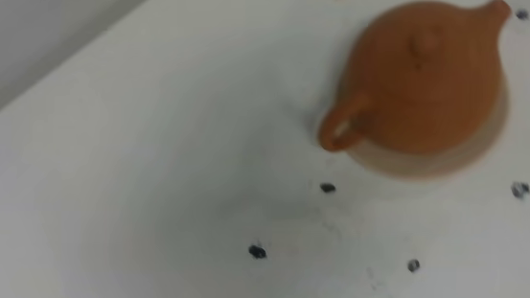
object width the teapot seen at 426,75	9.2 centimetres
